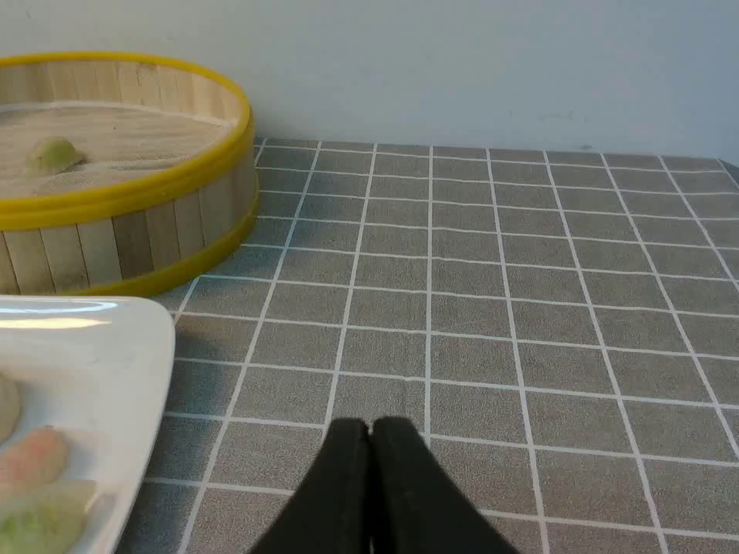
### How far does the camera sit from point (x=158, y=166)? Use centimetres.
Close to 47.4 cm.

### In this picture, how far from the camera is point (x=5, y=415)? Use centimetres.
I'd say 30.0 cm.

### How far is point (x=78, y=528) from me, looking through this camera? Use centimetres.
Point (x=78, y=528) sits about 25.9 cm away.

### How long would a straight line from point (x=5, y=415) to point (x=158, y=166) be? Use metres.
The distance is about 0.222 m.

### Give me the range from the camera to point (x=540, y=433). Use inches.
It's 12.8 in away.

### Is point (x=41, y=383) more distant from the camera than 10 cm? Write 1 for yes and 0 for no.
1

